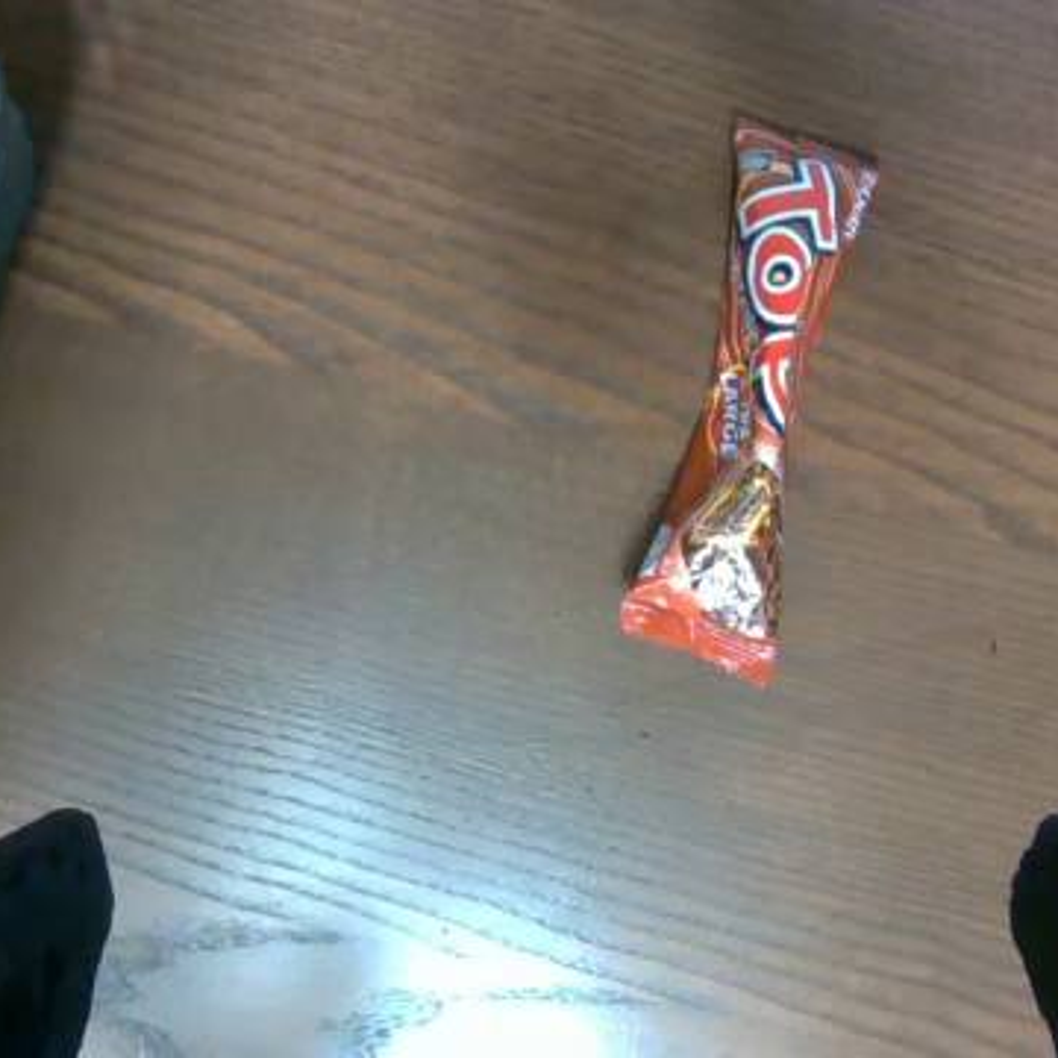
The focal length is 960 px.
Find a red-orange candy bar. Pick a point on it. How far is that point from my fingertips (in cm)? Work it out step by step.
Where the fingertips would meet: at (547, 869), depth ≈ 9.5 cm
Red-orange candy bar: at (703, 598), depth ≈ 30.3 cm
Forward = object depth − fingertip depth = 30.3 − 9.5 = 20.8 cm
Right of the fingertips ≈ 4.7 cm
Down from the fingertips ≈ -1.3 cm
Straight-line distance = √(forward² + right² + down²) = √(20.8² + 4.7² + (-1.3)²) = 21.4 cm
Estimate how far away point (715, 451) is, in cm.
31.2
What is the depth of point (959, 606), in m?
0.331
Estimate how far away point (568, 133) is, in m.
0.323
